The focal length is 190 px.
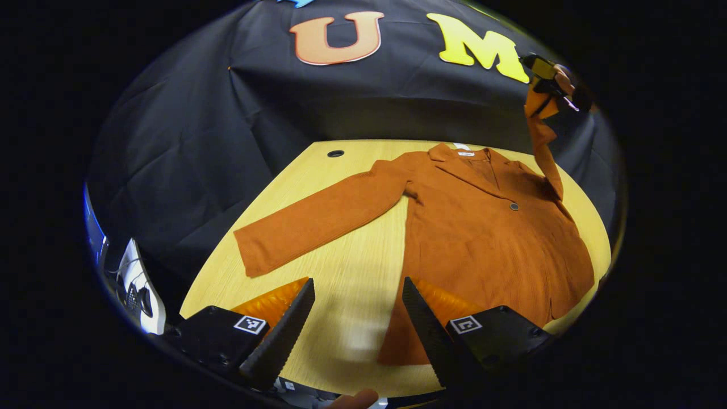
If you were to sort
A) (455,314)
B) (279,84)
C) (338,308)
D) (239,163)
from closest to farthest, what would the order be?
1. (455,314)
2. (338,308)
3. (279,84)
4. (239,163)

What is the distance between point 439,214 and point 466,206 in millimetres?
62

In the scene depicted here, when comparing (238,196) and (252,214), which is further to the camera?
(238,196)

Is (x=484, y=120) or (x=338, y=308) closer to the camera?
(x=338, y=308)

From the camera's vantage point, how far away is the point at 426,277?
0.209 metres

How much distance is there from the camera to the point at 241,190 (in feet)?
2.039

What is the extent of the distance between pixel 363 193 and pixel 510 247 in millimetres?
297

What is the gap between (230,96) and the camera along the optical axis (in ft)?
1.351

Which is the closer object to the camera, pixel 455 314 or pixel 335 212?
pixel 455 314

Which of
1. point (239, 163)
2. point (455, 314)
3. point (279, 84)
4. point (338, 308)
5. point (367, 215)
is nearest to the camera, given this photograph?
point (455, 314)

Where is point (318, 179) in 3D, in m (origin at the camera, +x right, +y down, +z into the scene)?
(-0.106, -0.081, 0.434)

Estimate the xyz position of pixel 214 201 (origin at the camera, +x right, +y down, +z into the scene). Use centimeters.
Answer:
(-58.9, -2.9, 55.4)

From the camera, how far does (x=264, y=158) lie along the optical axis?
2.086 feet

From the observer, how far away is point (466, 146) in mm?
498

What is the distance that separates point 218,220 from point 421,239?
2.506 ft

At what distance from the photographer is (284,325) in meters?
0.072

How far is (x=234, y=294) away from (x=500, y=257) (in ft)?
1.321

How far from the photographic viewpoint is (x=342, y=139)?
1.998 ft

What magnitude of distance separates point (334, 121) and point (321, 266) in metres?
0.513

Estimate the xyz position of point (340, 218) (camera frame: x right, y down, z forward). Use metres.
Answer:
(-0.036, 0.020, 0.315)

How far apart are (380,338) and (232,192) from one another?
0.741m

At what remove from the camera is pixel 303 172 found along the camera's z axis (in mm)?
472

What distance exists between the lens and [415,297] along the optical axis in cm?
10.8
